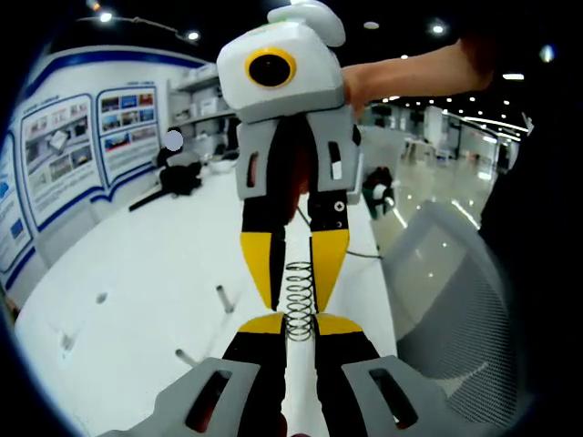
Calculate the distance from the point at <185, 126> to the point at <194, 354>. Answer in centimetres.
Answer:
approx. 315 cm
From the camera's point of view, how much farther is the point at <446, 186> than the point at <168, 126>? Answer in centimetres.
Answer:
approx. 92 cm
Can you tell how far the point at <194, 354> is from the camera? Answer in centimetres.
Answer:
approx. 20 cm
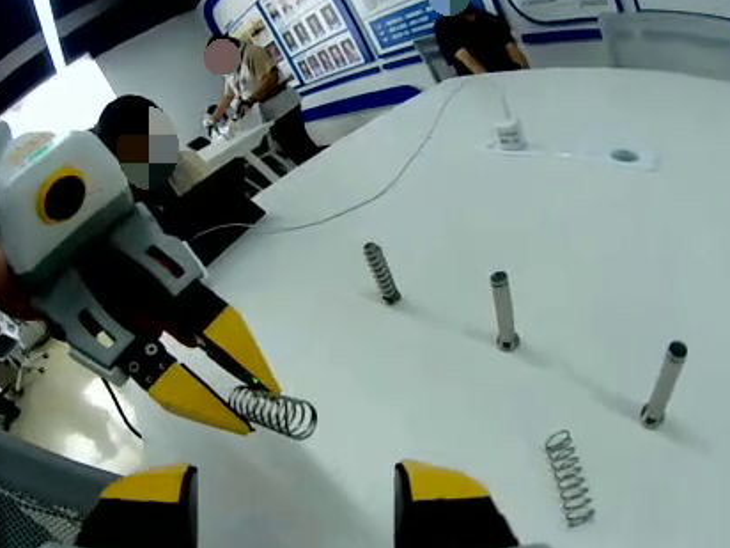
Calculate the distance from the point at <211, 93> to the point at <323, 249>. Answer in centimetres.
Answer:
approx. 472 cm
From the camera's point of view, how much farther is the point at <52, 96> than the point at <434, 70>? Answer in centimetres.
Answer:
approx. 102 cm
Can you tell how far the point at <323, 249> is from the camera? Answer in centimetres.
Answer:
approx. 46 cm
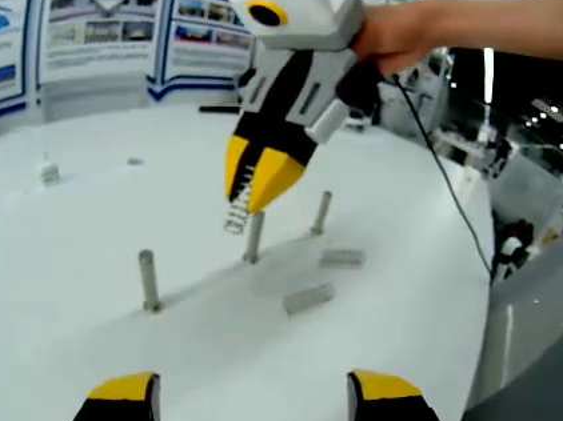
Calculate the distance from the point at <426, 257> to the point at <152, 319>. Answer in centimetres.
Answer:
approx. 38 cm
From the camera's point of view, how much farther is the point at <152, 319> than the point at <319, 37>? Answer in centimetres.
Answer:
approx. 4 cm
Can you tell how far the point at <194, 43> is from the camera? Answer in centimetres.
Answer:
approx. 203 cm
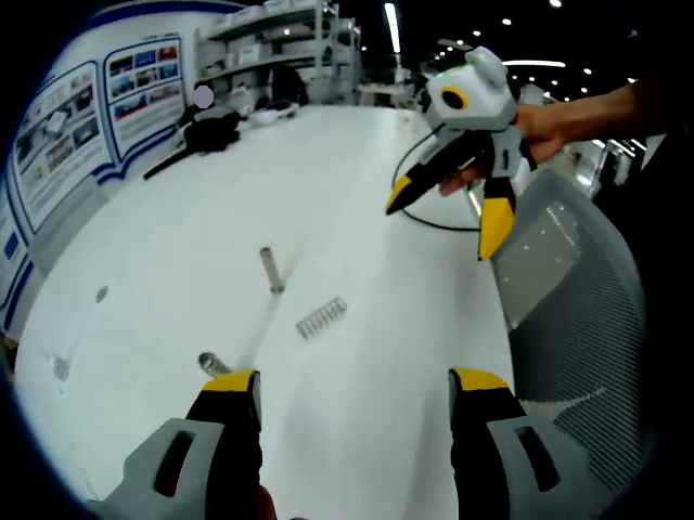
Calculate the distance from the point at <334, 147> to the point at <193, 366>. Answer in centimetres.
Answer:
approx. 60 cm
From the camera's point of view, how much farther is the point at <321, 79> than the point at <432, 296>? Answer in centimetres.
Answer:
approx. 152 cm
Can you tell how far the point at <334, 147> is from the camera? Answer in centimetres.
Answer:
approx. 58 cm
